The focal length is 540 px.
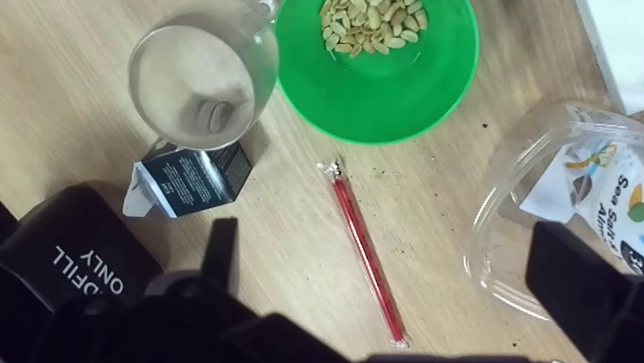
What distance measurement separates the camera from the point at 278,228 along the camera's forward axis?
1.988ft

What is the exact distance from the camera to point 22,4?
0.512 m

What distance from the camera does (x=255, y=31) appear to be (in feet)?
1.024

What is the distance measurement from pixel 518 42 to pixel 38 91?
482mm

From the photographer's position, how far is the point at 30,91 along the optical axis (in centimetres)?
56.2

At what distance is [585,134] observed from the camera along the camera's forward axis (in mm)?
418

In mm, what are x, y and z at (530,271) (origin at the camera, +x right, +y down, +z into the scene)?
(62, 27, 166)

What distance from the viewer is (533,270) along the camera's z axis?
0.164 meters

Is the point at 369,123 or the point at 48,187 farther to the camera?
the point at 48,187

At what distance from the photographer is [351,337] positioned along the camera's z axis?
69.0 centimetres

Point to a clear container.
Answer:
(521,288)

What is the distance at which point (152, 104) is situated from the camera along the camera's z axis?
31.0 cm

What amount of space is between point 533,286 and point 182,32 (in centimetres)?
21.4

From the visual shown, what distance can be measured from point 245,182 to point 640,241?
1.096 ft

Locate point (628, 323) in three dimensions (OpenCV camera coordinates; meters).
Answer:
(0.055, 0.026, 0.101)

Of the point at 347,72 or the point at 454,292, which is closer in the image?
the point at 347,72

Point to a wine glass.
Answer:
[200, 83]

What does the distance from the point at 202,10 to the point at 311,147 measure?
0.838ft

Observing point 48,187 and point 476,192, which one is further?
point 48,187
